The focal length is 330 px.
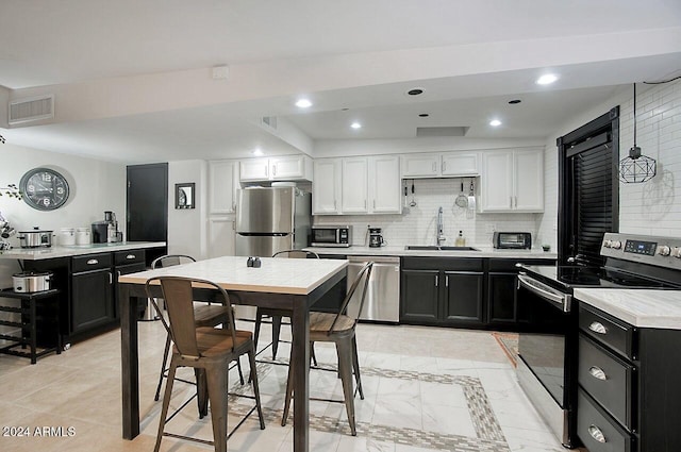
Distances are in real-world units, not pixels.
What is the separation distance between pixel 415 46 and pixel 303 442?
2326 millimetres

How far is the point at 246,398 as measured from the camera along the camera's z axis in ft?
7.74

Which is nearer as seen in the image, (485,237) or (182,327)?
(182,327)

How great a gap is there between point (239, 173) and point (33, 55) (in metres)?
2.50

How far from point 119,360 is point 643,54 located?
4.42 m

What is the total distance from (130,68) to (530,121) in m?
3.77

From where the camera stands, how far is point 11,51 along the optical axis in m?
2.20

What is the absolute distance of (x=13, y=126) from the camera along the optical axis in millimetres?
2945

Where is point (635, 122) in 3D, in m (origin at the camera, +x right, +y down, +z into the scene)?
(2.25, -0.79, 2.53)

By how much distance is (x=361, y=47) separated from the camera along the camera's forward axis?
2113mm

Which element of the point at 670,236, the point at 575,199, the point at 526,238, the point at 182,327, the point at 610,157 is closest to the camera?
the point at 182,327

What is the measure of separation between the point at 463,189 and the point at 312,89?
289cm

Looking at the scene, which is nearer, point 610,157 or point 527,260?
point 610,157

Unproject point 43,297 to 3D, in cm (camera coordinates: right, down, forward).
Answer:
(-272, 65, 304)

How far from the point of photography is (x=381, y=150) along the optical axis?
4445 millimetres

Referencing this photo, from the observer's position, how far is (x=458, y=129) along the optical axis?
4.14 m

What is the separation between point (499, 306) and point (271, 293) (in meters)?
3.03

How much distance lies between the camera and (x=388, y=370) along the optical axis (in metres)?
2.79

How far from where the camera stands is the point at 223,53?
2.25 metres

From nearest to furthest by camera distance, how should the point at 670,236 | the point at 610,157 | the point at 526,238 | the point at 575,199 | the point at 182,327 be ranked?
the point at 182,327 → the point at 670,236 → the point at 610,157 → the point at 575,199 → the point at 526,238

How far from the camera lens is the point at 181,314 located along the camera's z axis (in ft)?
5.31

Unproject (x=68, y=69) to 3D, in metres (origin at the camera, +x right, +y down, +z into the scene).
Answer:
(-2.04, -1.17, 2.49)

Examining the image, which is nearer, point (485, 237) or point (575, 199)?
point (575, 199)
